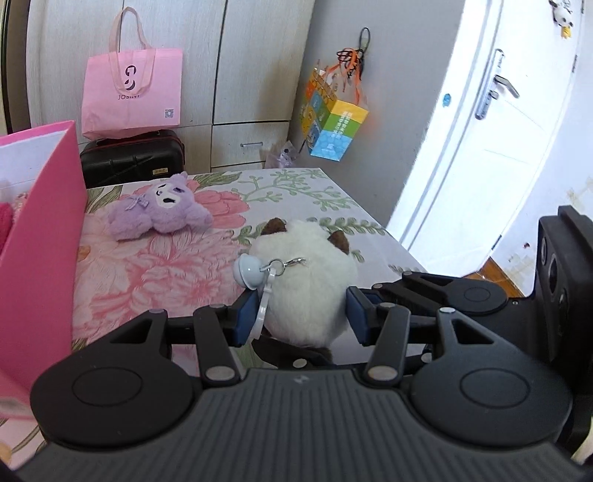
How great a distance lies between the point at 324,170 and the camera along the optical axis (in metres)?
0.974

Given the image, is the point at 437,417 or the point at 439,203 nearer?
the point at 437,417

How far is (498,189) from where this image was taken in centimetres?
86.7

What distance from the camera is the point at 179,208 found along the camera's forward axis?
26.4 centimetres

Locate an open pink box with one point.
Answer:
(37, 241)

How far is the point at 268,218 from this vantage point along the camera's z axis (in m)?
0.334

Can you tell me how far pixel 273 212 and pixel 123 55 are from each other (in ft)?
2.403

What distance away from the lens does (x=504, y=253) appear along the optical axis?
4.096 ft

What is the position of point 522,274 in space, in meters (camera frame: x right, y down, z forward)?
(1.223, 0.250, 1.135)

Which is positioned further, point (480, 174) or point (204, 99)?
point (204, 99)

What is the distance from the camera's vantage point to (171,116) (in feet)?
2.320

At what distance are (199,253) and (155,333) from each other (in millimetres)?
201

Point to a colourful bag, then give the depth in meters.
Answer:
(334, 122), 0.725 meters

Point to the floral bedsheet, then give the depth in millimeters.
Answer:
(167, 267), 242 millimeters

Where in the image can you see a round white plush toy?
(311, 282)

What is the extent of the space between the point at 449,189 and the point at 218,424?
0.862m

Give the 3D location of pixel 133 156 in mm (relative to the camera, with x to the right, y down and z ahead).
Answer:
(-472, -206, 668)

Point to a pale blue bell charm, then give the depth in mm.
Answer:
(247, 273), 149 mm

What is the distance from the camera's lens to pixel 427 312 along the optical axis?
14.5cm

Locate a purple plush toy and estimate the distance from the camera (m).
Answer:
(159, 211), 0.255 m

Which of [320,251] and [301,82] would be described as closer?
[320,251]

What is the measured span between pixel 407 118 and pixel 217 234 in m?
0.568

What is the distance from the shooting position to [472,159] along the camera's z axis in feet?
2.298
